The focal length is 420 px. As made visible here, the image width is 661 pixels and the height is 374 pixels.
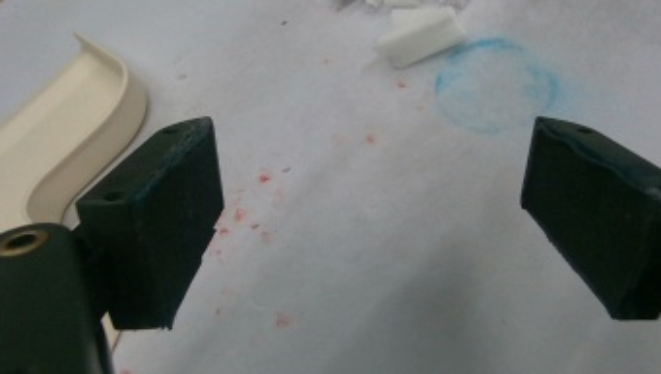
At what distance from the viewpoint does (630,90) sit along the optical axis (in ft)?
0.468

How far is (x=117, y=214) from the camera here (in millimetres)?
72

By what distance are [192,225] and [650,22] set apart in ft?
0.591

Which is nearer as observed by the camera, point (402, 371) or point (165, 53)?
point (402, 371)

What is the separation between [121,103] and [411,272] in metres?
0.153

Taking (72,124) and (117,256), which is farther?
(72,124)

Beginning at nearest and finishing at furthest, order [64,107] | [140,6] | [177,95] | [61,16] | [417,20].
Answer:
[417,20] < [177,95] < [64,107] < [140,6] < [61,16]

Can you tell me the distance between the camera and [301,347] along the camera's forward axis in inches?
5.30

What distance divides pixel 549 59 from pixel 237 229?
0.139m

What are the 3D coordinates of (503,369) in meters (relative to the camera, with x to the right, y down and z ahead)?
(0.047, 0.050, 0.114)

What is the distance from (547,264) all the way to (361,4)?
15.4 centimetres

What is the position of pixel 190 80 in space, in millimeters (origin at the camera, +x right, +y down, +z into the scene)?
(-73, -56, 221)

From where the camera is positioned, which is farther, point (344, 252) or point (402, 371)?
point (344, 252)

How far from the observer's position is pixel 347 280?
14.1cm

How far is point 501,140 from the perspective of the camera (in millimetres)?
149

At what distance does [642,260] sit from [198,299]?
135 millimetres

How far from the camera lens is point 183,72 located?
0.744 feet

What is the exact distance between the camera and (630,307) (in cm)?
7.3

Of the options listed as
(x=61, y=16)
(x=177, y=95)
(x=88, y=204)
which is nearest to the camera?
(x=88, y=204)

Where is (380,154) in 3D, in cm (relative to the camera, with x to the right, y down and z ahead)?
(2.0, -1.3, 16.2)

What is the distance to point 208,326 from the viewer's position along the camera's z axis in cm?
14.8

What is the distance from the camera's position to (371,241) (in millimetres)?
145

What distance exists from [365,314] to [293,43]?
0.461ft
